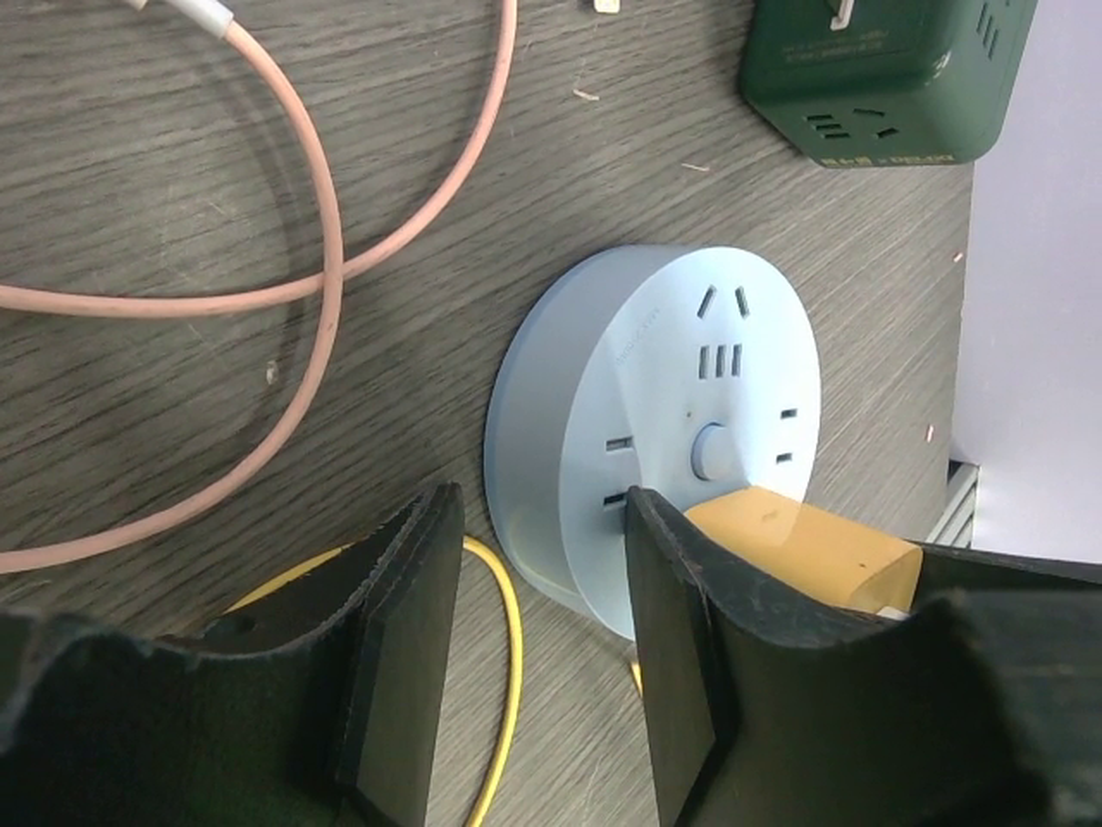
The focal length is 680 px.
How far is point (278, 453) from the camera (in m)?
0.124
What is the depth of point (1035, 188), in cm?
37.3
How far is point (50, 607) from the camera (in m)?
0.104
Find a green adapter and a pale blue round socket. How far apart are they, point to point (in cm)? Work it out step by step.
Green adapter: at (887, 78), depth ≈ 16.5 cm
Pale blue round socket: at (663, 414), depth ≈ 15.3 cm
Offset in the image plane ≈ 10.1 cm
Depth offset = 16.5 - 15.3 = 1.2 cm
Straight-line distance = √(offset in the image plane² + depth offset²) = √(10.1² + 1.2²) = 10.2 cm
